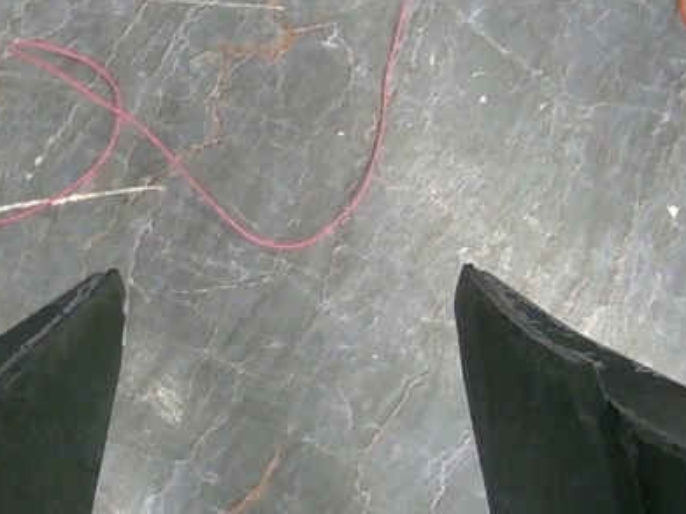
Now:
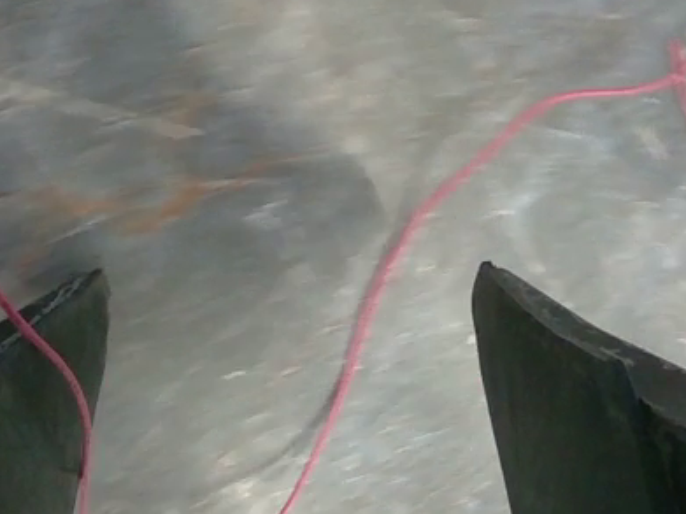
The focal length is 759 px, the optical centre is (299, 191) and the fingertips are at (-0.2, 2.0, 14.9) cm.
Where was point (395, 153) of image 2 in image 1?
out of view
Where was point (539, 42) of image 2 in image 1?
out of view
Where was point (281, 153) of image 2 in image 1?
[330, 9]
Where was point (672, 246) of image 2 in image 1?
[597, 26]
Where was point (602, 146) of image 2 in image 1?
out of view
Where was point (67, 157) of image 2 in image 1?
[230, 28]
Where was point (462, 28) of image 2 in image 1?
out of view
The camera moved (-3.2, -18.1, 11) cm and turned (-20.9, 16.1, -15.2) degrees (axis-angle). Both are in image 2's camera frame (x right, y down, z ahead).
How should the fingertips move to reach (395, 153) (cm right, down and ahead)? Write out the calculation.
In image 1: out of view, so can't triangulate
Depth ≈ 16.4 cm
Right of the camera = (x - centre x) * depth / focal length = (395 - 299) * 16.4 / 759 = 2.1 cm
Down from the camera = (y - centre y) * depth / focal length = (153 - 191) * 16.4 / 759 = -0.8 cm
From the fingertips = (right, down, depth) - fingertips = (2.1, -0.8, 16.4) - (-0.2, 2.0, 14.9) = (2.3, -2.8, 1.5) cm
Between the fingers? no
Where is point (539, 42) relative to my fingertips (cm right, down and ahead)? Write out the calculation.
In image 1: out of view, so can't triangulate
Depth ≈ 16.7 cm
Right of the camera = (x - centre x) * depth / focal length = (539 - 299) * 16.7 / 759 = 5.3 cm
Down from the camera = (y - centre y) * depth / focal length = (42 - 191) * 16.7 / 759 = -3.3 cm
From the fingertips = (right, down, depth) - fingertips = (5.3, -3.3, 16.7) - (-0.2, 2.0, 14.9) = (5.5, -5.3, 1.8) cm
Between the fingers? no
